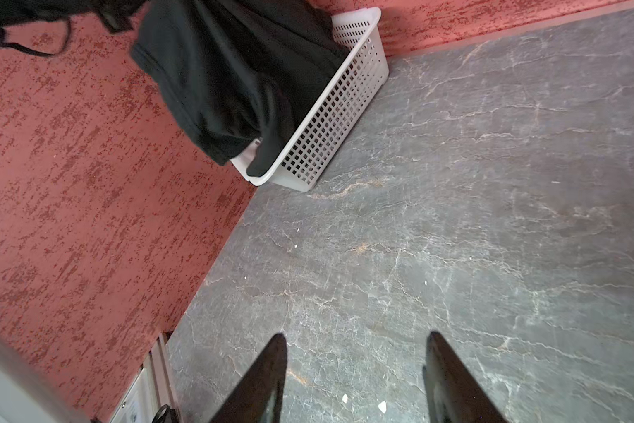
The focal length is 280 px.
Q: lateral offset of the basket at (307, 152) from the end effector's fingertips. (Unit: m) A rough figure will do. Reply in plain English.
Lining my fingers up with the basket at (307, 152) takes a sideways move of 0.07 m left.
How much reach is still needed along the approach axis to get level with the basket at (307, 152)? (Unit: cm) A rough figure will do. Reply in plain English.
To be level with the basket at (307, 152), the gripper must still advance 39 cm.
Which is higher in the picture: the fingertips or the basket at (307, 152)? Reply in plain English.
The basket at (307, 152) is higher in the picture.
